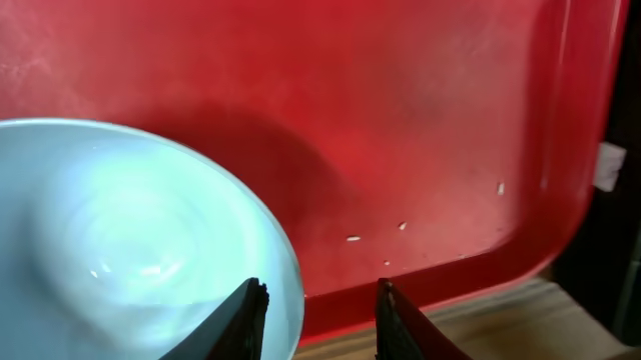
tool-frame up/down offset to the red tray located at (421,90): 46 mm up
end effector to the small pale blue bowl located at (131,230) axial: 36 mm
L/R of the small pale blue bowl located at (131,230) w.r.t. gripper: left
